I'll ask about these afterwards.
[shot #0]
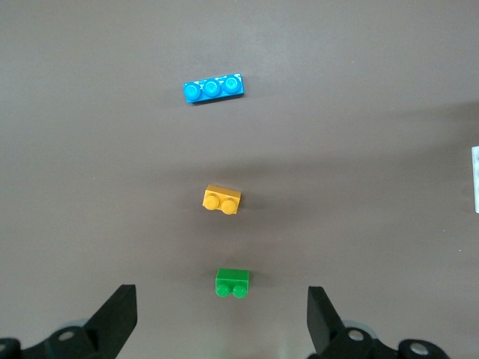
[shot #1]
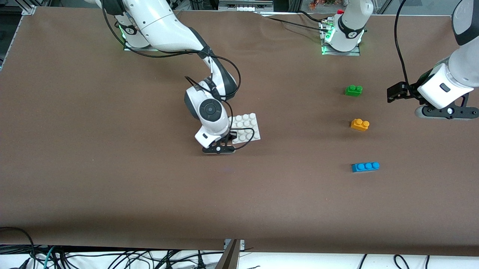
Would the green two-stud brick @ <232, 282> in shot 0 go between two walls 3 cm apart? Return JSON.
{"result": false}
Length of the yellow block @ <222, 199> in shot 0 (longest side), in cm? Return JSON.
{"result_cm": 6.4}
